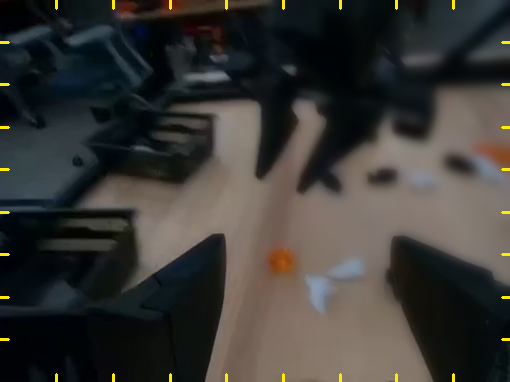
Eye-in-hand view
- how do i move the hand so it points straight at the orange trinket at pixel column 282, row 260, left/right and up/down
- 21 millimetres to the left and 107 millimetres down.
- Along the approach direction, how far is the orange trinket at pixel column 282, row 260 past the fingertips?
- 176 millimetres.
